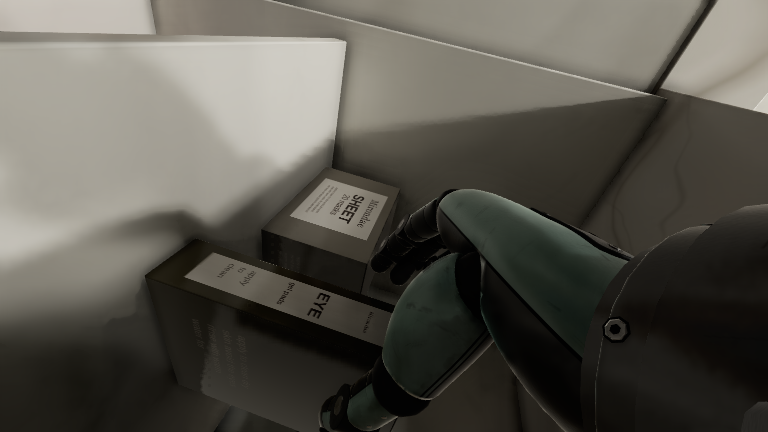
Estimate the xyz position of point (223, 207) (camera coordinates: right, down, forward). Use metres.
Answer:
(-0.120, -0.006, 0.226)

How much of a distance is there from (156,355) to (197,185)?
11.9cm

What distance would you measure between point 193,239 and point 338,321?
0.383 feet

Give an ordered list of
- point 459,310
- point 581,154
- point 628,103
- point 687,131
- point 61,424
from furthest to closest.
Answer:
point 581,154 > point 628,103 > point 687,131 > point 61,424 > point 459,310

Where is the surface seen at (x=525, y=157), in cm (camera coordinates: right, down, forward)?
(17.8, -7.4, 37.8)

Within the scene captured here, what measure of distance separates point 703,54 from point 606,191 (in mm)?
161

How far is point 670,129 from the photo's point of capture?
30.1 centimetres

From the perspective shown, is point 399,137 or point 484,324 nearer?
point 484,324

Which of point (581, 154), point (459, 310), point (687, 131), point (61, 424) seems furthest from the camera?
point (581, 154)

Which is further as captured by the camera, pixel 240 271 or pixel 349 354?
pixel 240 271

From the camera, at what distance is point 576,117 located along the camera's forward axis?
13.54 inches

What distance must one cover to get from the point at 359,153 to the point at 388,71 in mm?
114

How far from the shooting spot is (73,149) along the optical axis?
0.12 meters

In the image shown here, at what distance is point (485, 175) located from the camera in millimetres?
402

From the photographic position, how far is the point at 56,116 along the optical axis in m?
0.11

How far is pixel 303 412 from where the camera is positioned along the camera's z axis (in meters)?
0.21

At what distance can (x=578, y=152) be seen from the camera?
361mm

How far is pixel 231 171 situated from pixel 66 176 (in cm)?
10.4

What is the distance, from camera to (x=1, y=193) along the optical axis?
0.10m

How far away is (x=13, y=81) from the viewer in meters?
0.10

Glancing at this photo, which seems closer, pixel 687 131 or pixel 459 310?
pixel 459 310

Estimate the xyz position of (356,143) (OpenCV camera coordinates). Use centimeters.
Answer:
(-3.9, -10.2, 42.2)

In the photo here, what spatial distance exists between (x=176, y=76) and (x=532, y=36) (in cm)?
36.5
